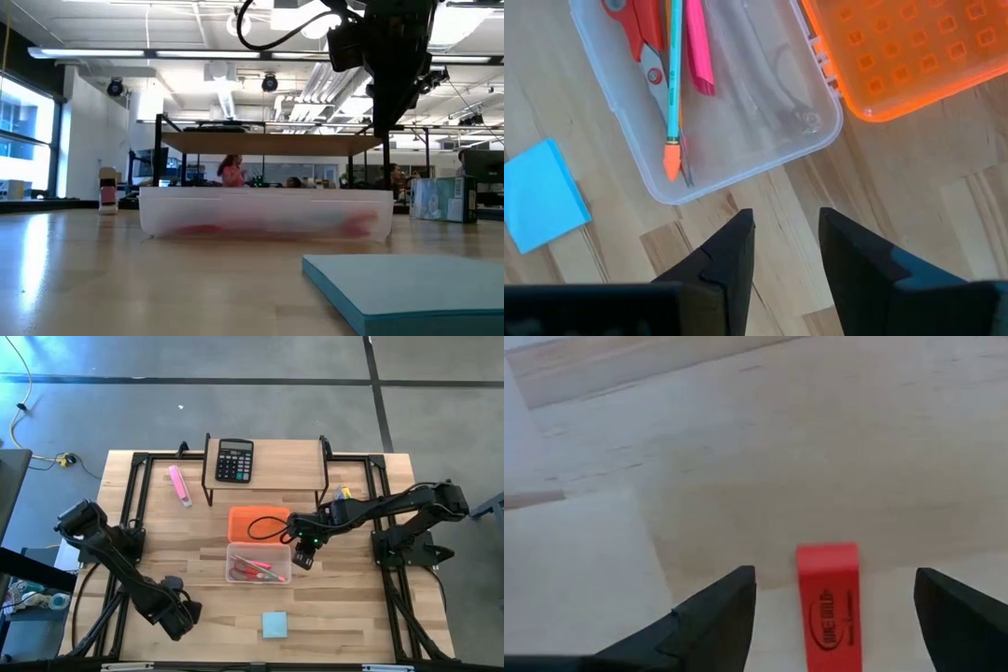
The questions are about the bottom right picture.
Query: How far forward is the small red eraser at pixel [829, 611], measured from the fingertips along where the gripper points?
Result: That'd be 16 mm.
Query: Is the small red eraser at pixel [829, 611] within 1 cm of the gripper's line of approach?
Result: No
